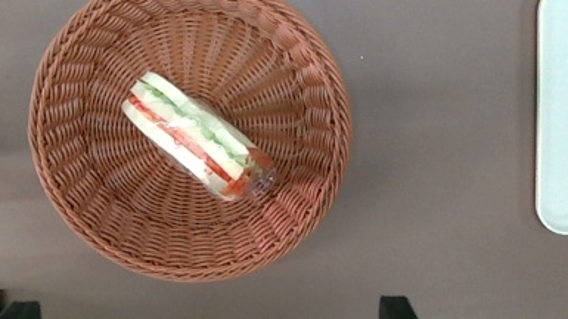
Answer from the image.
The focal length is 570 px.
Input: Shooting from very close at one fixed distance, which of the basket near (89,191) or the sandwich would need fewer photos stitched together to cover all of it?
1. the basket
2. the sandwich
Output: 2.
Input: If your backpack had only a little room left, which would be harder to squeeze in: the sandwich or the basket near (89,191)?
1. the sandwich
2. the basket
Output: 2.
